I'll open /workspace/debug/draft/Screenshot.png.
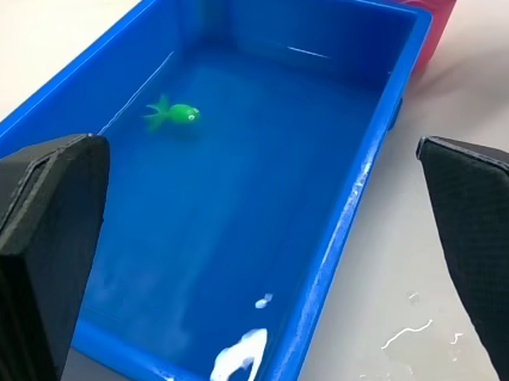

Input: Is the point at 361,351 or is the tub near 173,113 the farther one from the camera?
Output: the tub near 173,113
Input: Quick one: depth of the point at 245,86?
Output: 36.4 centimetres
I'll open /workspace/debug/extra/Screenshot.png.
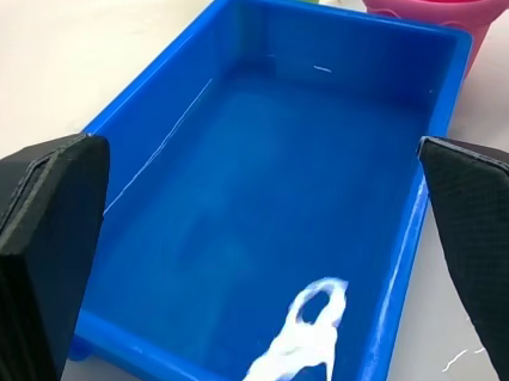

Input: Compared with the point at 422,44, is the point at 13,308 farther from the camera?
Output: nope
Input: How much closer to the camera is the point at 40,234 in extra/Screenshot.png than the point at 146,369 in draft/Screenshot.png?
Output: 10.4 centimetres
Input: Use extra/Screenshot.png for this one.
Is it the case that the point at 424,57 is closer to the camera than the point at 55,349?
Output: nope
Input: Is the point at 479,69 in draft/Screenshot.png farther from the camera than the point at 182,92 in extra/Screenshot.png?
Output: yep
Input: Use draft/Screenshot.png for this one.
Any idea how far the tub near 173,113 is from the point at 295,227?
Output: 13.2 centimetres
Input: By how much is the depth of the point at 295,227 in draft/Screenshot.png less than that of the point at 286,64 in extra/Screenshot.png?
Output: 11.5 centimetres
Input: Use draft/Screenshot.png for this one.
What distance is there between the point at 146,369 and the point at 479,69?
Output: 35.9 centimetres
